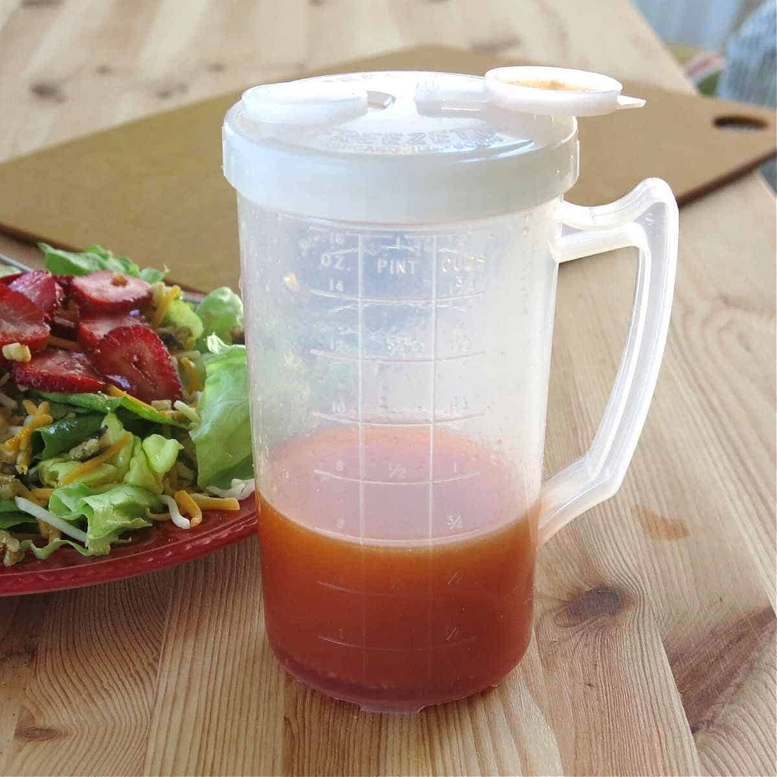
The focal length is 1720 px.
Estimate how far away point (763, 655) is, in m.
0.467
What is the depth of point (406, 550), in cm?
42.3
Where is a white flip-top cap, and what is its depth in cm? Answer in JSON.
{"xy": [394, 149], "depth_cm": 38.5}
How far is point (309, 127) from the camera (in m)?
0.395
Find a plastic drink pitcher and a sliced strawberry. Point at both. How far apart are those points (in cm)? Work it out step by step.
Plastic drink pitcher: pixel (424, 362), depth ≈ 40.8 cm
Sliced strawberry: pixel (57, 372), depth ≈ 51.3 cm
Offset in the image plane ≈ 10.7 cm
Depth offset = 51.3 − 40.8 = 10.5 cm
Total distance = √(offset in the image plane² + depth offset²) = √(10.7² + 10.5²) = 15.0 cm
